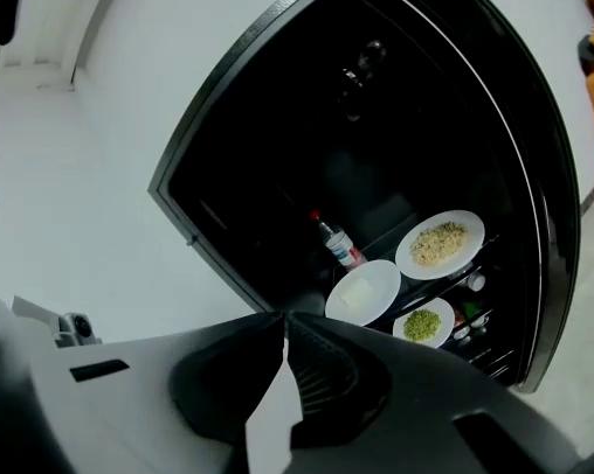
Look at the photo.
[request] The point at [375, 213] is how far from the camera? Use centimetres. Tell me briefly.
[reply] I'd say 45.5 cm.
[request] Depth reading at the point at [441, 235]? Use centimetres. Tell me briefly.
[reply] 24.6 cm or so.
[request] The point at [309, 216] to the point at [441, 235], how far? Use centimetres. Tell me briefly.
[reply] roughly 30.1 cm
